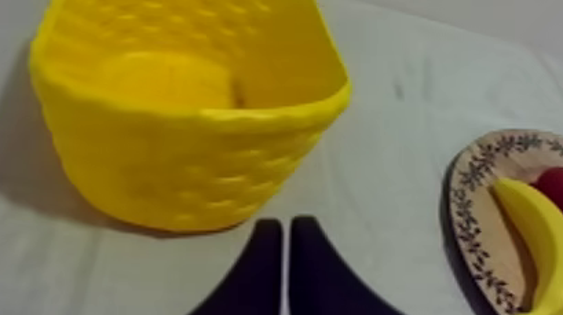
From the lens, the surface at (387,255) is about 37.6 cm away.
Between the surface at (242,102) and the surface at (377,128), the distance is 12.7 cm.
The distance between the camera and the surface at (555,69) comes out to 70.6 cm.
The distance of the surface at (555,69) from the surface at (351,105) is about 40.1 cm.
